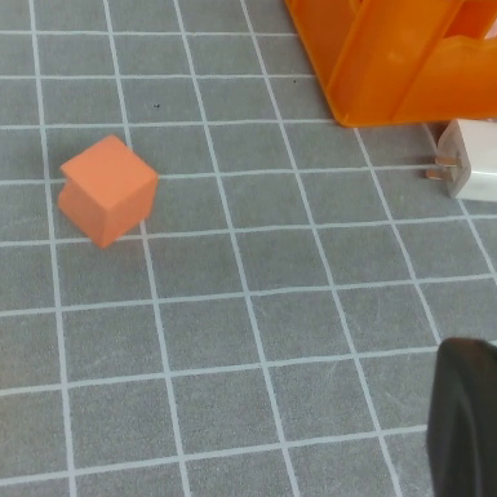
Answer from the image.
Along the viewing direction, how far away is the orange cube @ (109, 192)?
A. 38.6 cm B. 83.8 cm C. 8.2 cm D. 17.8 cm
A.
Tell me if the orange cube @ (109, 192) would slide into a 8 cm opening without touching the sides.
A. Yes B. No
A.
